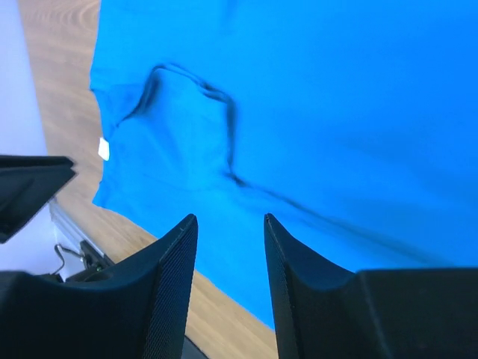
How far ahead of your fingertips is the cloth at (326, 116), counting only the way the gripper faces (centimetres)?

~7.6 cm

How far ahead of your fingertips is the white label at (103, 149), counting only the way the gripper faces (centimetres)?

~22.4 cm

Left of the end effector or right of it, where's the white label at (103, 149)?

Left

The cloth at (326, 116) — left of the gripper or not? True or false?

False

